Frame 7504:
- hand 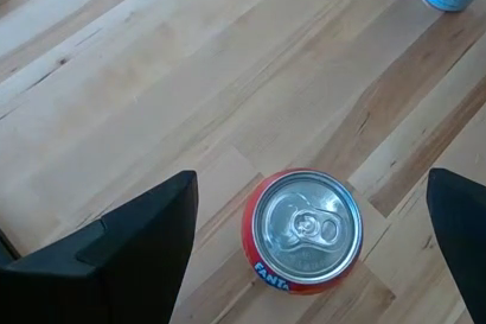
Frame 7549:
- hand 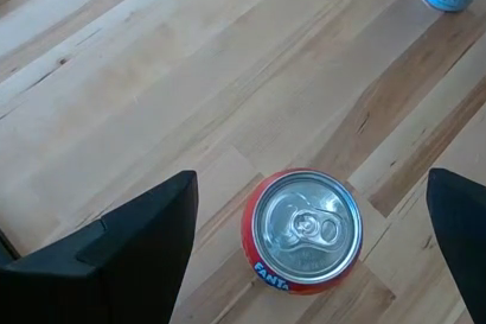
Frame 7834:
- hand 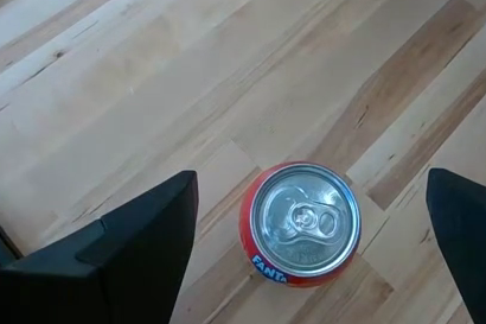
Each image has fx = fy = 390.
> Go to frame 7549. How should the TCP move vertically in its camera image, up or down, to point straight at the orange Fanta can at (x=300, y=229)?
Aiming the end effector at the orange Fanta can at (x=300, y=229) requires, in the camera image, a move down.
